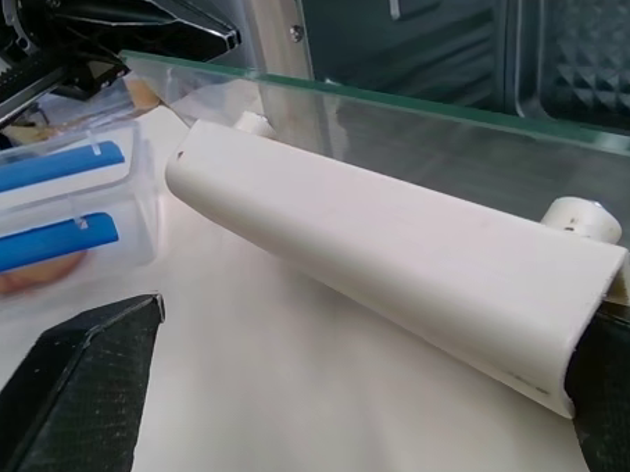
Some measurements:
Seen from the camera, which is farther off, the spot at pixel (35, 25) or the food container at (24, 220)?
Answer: the food container at (24, 220)
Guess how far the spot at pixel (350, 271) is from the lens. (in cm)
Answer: 11.6 centimeters
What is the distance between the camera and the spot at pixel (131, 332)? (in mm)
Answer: 84 millimeters
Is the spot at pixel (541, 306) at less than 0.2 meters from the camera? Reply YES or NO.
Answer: YES
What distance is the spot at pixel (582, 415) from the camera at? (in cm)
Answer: 8.0 centimeters
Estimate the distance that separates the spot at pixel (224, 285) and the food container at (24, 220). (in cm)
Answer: 12.7 centimeters
